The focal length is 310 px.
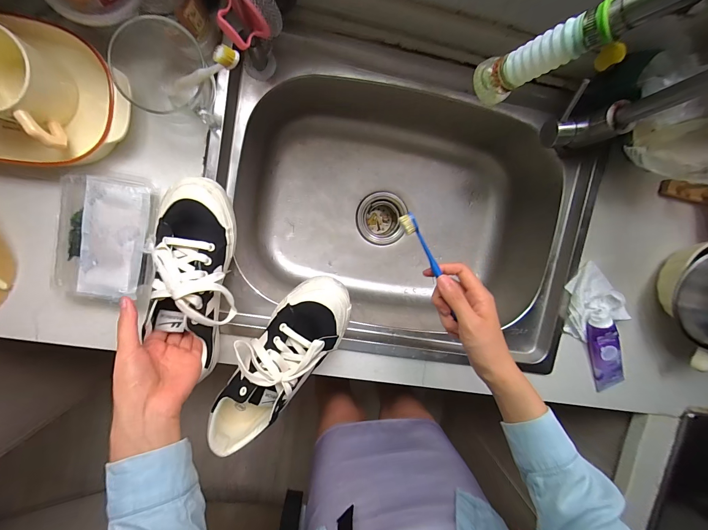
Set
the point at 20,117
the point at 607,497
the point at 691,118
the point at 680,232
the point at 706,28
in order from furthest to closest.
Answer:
1. the point at 680,232
2. the point at 691,118
3. the point at 20,117
4. the point at 607,497
5. the point at 706,28

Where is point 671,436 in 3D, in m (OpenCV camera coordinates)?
(0.595, 0.322, 0.575)

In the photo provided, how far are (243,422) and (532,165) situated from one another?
0.65 meters

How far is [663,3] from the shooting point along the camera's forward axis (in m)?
0.20

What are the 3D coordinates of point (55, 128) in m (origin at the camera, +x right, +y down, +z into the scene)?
(-0.370, -0.170, 0.381)

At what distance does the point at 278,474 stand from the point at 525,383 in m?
1.42

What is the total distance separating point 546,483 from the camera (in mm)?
315

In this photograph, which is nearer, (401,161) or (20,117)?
(20,117)

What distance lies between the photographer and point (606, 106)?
41.4 cm

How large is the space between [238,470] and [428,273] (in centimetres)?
144.4

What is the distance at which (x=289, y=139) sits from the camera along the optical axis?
0.60 meters

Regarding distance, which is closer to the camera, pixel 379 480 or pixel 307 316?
pixel 307 316

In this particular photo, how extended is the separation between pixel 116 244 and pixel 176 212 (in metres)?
0.11

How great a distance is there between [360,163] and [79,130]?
44.3 centimetres

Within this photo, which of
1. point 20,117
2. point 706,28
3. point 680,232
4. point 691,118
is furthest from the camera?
point 680,232

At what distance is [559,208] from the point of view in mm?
521

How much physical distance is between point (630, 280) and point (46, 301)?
3.117ft

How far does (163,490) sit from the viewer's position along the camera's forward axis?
11.20 inches

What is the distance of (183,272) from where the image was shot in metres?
0.37

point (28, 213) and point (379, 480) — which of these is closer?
point (28, 213)

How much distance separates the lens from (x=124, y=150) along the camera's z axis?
16.48 inches

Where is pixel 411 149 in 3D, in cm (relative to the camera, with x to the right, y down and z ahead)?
(12.0, -24.1, 63.9)

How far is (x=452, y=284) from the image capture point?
356mm
